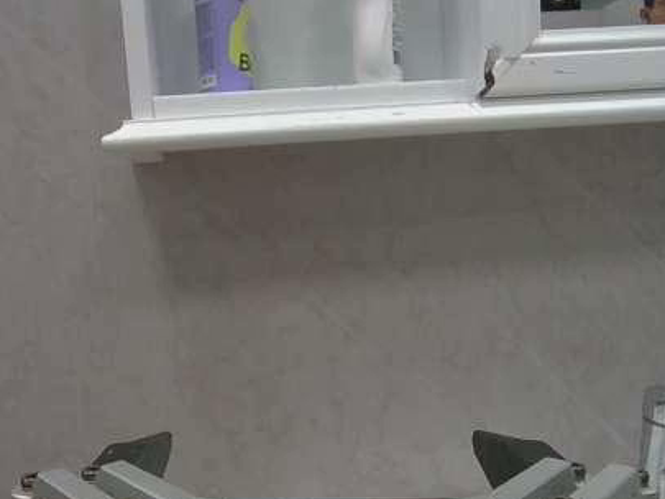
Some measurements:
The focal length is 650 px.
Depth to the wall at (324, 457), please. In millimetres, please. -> 629 mm
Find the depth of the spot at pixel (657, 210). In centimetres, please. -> 66.1 cm
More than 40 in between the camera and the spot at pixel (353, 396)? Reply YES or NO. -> NO
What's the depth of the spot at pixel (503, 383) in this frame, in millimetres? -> 650 mm
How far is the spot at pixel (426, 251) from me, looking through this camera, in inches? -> 24.8 in
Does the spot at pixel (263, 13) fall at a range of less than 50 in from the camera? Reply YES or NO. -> YES
